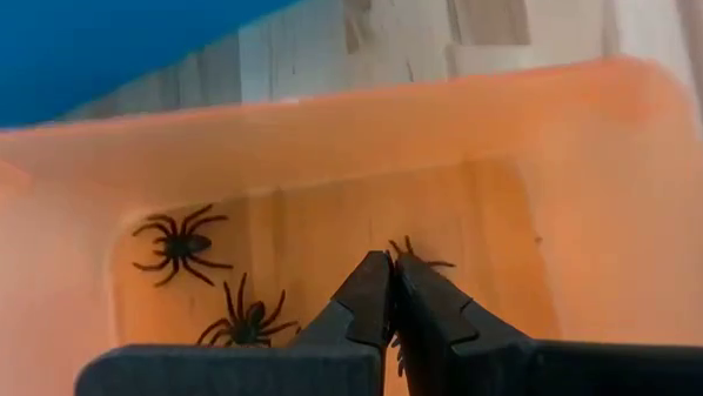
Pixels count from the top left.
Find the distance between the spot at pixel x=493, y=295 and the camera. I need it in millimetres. Estimated at 155 mm.
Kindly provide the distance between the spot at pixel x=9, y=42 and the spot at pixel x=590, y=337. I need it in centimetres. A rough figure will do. It's about 22 cm.
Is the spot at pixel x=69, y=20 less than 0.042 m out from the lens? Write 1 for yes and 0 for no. 0
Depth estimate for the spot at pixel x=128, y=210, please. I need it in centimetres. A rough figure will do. It's 14 cm away.
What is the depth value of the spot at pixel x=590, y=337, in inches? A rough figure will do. About 6 in.
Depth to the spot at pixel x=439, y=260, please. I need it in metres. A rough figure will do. 0.15 m from the camera.
